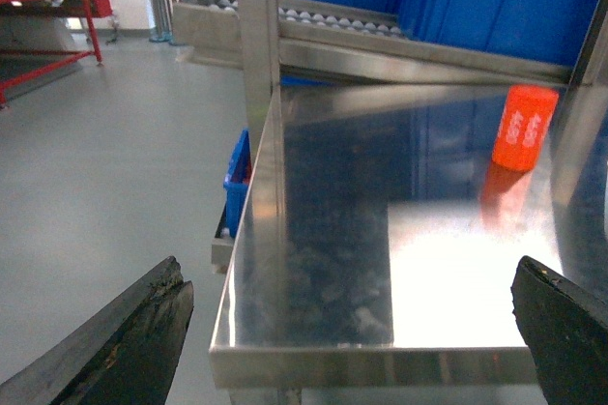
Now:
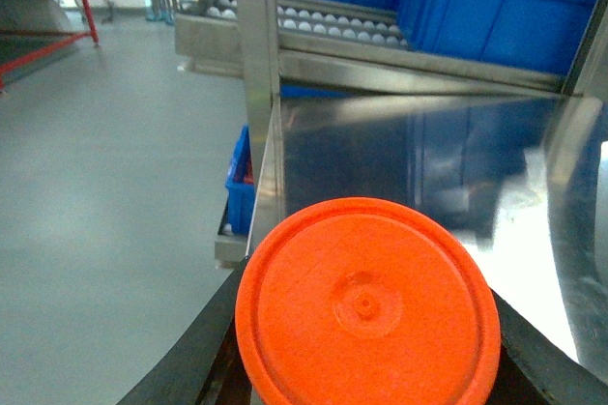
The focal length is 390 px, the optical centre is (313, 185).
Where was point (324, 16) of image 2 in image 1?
[325, 17]
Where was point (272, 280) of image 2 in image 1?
moved
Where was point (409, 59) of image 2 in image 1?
[412, 48]
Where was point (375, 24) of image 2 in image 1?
[376, 26]
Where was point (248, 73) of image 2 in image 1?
[248, 61]
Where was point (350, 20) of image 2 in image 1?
[351, 21]
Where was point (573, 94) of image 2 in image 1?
[582, 83]
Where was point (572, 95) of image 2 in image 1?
[581, 84]
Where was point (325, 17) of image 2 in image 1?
[326, 18]
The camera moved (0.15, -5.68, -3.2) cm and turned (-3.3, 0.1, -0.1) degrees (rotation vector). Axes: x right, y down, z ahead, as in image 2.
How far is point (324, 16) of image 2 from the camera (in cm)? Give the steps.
Match in image 1: (325, 17)
Lens distortion: small
Corrected for the turn = (325, 17) rotated by (3.3, -0.1, 0.1) degrees = (325, -10)
Shift in y = -10 - 16 = -26 px
Pixels from centre = -10 - 185 = -195 px
Depth = (focal length * move down - pixels from centre * move ahead) / shift = (390 * (-5.68) - (-195) * (-3.2)) / (-26) = (-2215.2 - 624) / (-26) = -2839.2 / (-26) = 109.2 cm
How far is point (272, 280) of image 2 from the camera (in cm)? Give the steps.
Match in image 1: it moved, so can't triangulate
Depth by eye: about 7.0 cm
